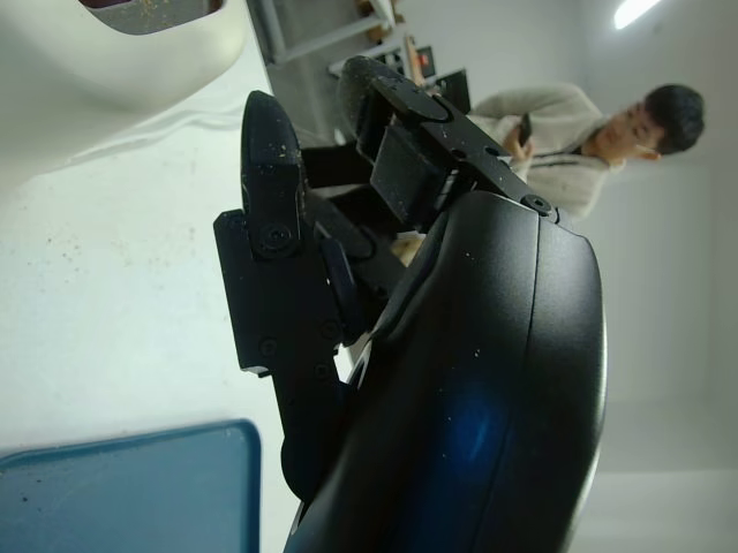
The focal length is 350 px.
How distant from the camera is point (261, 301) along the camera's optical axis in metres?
0.076

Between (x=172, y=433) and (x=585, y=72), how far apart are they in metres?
3.253

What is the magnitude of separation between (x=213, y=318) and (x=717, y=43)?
10.632 ft

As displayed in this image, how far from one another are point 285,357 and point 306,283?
0.054 feet

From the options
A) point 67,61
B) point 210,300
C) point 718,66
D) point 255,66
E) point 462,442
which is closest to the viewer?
point 462,442

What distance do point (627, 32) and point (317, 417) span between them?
3.366 metres

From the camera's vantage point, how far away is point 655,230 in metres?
2.438

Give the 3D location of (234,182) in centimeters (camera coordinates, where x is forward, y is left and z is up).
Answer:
(37.9, 13.3, 9.6)

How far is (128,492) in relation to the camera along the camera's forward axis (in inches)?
8.51

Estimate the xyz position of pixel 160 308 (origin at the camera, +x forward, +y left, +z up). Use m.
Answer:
(0.269, 0.152, -0.029)

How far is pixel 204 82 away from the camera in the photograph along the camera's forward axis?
12.1 cm

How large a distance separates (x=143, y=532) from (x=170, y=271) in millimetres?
181

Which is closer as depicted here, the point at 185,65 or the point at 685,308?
the point at 185,65

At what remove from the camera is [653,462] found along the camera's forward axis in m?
2.614

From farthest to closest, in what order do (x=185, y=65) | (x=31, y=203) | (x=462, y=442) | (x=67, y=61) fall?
(x=31, y=203), (x=185, y=65), (x=67, y=61), (x=462, y=442)

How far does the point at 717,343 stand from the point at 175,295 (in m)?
3.519

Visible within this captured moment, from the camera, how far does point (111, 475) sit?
20.9 centimetres

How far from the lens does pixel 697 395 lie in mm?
2526

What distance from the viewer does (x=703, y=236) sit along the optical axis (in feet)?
7.680

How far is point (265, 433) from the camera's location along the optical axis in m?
0.351

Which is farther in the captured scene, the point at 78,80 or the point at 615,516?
the point at 615,516

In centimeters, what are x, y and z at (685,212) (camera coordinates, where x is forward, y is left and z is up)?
(235.2, -227.9, 40.3)

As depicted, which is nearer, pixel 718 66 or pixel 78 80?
pixel 78 80
